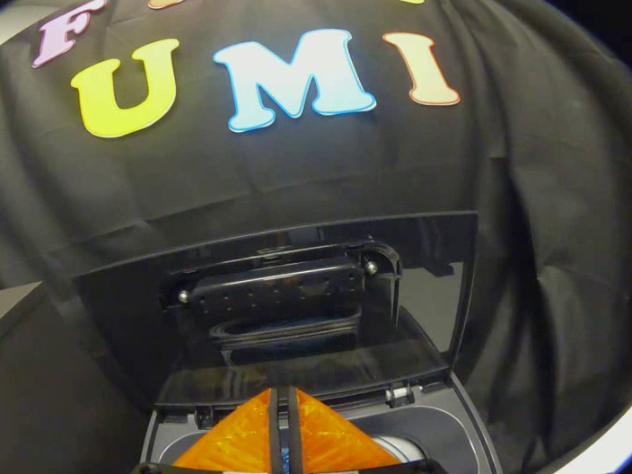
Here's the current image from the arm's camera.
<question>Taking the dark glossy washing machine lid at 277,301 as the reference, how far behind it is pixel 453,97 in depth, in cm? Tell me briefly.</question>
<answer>About 47.8 centimetres.</answer>
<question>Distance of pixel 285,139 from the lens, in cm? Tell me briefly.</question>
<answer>The depth is 67.7 centimetres.</answer>
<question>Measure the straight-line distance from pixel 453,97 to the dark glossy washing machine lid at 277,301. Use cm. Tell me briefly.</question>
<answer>About 84.0 centimetres, straight-line.</answer>
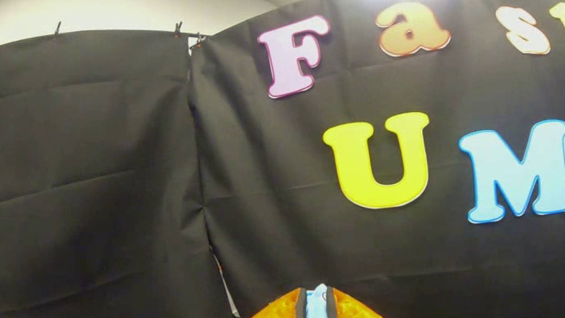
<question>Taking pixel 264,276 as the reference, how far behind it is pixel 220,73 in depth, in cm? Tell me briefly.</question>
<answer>About 13.6 centimetres.</answer>
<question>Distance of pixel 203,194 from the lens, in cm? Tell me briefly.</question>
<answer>The depth is 91.5 centimetres.</answer>
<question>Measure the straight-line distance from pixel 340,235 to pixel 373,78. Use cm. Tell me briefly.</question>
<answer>About 59.1 centimetres, straight-line.</answer>
